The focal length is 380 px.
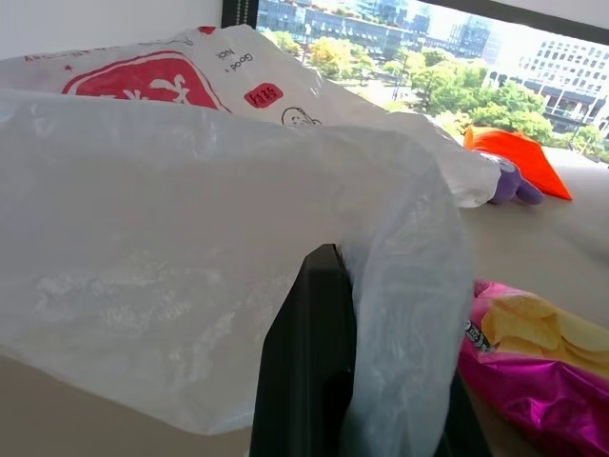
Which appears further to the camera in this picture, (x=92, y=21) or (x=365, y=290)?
(x=92, y=21)

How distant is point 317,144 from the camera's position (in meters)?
0.106

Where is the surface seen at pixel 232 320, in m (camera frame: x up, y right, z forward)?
(-0.029, -0.023, 0.119)

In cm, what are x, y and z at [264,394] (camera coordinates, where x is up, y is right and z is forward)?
(-2.7, -0.7, 6.1)

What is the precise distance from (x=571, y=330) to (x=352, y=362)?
192 millimetres

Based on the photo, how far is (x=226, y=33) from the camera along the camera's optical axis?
0.308 meters

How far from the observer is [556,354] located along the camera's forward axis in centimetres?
18.4

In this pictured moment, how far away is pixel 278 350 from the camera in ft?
0.215

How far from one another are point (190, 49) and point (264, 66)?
58 millimetres

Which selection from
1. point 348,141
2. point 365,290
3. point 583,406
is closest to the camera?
point 365,290

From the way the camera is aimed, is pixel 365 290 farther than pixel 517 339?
No

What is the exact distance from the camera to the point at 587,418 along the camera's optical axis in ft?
0.516

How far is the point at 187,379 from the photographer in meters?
0.118

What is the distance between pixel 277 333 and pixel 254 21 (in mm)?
588

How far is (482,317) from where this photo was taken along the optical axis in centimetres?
20.2

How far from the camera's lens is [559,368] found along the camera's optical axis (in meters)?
0.167

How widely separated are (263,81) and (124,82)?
10.5 cm

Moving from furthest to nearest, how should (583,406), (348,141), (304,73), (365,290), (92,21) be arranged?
(92,21)
(304,73)
(583,406)
(348,141)
(365,290)

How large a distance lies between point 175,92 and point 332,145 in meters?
0.190

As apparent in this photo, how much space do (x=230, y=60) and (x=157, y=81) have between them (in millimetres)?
68

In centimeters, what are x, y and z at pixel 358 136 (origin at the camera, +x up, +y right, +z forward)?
(2.4, 1.4, 10.0)

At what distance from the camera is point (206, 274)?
0.397 feet

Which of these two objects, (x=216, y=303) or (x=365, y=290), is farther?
(x=216, y=303)
